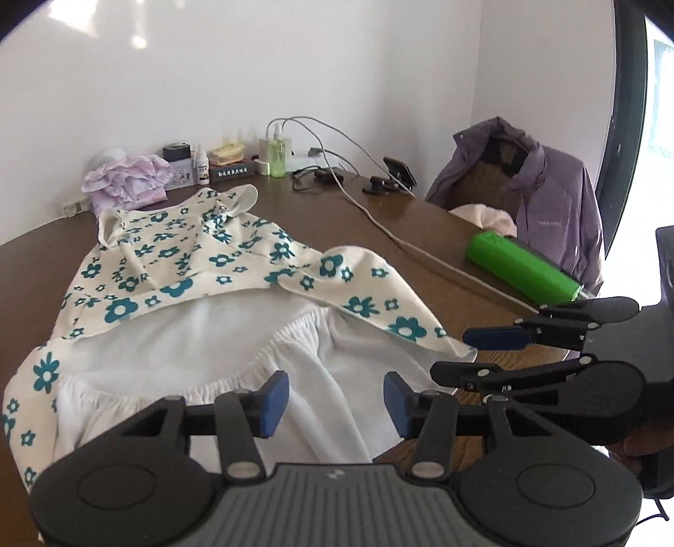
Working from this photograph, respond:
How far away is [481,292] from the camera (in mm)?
338

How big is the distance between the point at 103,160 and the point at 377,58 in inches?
32.50

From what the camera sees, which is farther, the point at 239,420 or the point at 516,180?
the point at 516,180

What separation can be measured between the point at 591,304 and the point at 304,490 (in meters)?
0.221

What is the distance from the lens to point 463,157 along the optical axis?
2.766ft

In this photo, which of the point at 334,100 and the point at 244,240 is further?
the point at 334,100

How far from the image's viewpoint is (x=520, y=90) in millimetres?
849

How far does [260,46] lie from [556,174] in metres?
0.837

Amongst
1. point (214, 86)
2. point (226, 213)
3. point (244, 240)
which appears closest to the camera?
point (244, 240)

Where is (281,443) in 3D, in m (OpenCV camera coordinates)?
(-0.034, 0.084, 0.174)

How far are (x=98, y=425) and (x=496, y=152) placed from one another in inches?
41.83

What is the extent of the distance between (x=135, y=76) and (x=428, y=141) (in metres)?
1.005

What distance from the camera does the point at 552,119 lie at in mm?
807

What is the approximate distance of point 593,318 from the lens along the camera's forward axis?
0.154m

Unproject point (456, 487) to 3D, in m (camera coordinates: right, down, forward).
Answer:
(0.024, 0.037, 0.053)

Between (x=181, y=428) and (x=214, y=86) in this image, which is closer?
(x=181, y=428)

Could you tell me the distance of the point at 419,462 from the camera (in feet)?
0.205

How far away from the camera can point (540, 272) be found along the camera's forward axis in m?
0.313

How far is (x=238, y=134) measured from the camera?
70.5cm

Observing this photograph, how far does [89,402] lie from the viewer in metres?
0.170

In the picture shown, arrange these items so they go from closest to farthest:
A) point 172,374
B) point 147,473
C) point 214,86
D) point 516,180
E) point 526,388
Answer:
point 147,473 < point 526,388 < point 172,374 < point 214,86 < point 516,180

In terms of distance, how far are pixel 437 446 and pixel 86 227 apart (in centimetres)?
66.6

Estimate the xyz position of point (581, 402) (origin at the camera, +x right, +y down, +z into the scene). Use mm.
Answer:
(108, 44, 103)
